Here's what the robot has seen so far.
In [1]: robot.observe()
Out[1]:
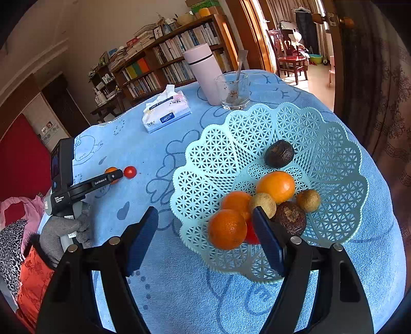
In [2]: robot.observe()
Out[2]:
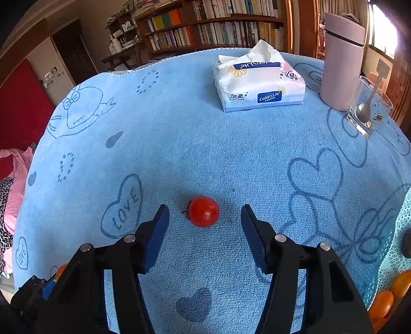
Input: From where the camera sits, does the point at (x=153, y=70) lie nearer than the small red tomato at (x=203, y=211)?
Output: no
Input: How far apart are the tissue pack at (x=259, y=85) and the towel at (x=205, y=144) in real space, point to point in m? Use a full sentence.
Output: The towel at (x=205, y=144) lies at a distance from the tissue pack at (x=259, y=85) of about 0.104 meters.
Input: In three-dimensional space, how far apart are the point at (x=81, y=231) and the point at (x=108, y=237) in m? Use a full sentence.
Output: The 3D distance between the point at (x=81, y=231) and the point at (x=108, y=237) comes to 0.054 meters.
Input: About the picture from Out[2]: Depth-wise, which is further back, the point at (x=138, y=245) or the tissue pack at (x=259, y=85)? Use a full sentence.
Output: Checking the point at (x=138, y=245) against the tissue pack at (x=259, y=85), the farther from the camera turns out to be the tissue pack at (x=259, y=85).
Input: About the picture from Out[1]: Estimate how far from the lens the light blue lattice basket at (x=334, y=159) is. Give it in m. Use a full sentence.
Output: The light blue lattice basket at (x=334, y=159) appears at a camera distance of 0.138 meters.
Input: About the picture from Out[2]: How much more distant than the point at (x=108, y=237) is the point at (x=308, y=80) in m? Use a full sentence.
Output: The offset in depth of the point at (x=308, y=80) relative to the point at (x=108, y=237) is 0.077 meters.
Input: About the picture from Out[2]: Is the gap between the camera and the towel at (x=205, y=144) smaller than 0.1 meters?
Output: no
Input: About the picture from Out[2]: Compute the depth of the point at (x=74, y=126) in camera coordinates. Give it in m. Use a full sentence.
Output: The camera is separated from the point at (x=74, y=126) by 0.251 meters.
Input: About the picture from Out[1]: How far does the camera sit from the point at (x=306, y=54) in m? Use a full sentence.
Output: The depth of the point at (x=306, y=54) is 1.988 meters.
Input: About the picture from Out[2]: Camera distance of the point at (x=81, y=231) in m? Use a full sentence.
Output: From where the picture was taken, the point at (x=81, y=231) is about 0.151 meters away.
